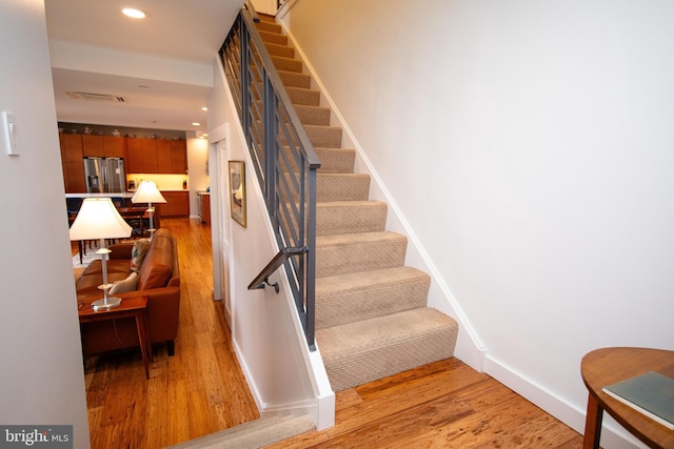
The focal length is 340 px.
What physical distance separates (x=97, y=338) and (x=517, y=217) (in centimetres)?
341

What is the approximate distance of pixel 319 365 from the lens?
1.63m

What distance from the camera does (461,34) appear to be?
1.96 m

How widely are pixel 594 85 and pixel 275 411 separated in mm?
2416

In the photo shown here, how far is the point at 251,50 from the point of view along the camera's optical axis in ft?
7.72

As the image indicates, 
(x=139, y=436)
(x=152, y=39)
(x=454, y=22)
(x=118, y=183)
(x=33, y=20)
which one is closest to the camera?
(x=33, y=20)

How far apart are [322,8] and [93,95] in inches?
120

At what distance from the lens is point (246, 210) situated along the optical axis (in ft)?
8.69

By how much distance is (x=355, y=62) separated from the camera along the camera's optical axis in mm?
3033

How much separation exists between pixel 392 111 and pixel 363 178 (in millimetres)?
561

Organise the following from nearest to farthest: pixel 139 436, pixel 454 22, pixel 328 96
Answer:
pixel 454 22 → pixel 139 436 → pixel 328 96

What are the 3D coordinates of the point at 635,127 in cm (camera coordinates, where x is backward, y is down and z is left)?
(-123, -35, -107)

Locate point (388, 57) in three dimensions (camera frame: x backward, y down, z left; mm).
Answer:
(-2604, -1272, -388)

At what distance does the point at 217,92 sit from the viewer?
3521 millimetres

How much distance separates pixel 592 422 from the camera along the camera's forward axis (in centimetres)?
99

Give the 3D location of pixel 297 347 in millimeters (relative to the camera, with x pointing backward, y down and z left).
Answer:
(-1775, 638, 204)

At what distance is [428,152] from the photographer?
2.24 meters

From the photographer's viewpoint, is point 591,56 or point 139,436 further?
point 139,436

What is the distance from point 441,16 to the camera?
210 centimetres

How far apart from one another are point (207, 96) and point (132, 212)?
13.8 ft

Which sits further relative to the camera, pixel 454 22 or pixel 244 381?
pixel 244 381

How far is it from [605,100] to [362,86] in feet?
6.40

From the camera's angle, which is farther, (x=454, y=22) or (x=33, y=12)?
(x=454, y=22)
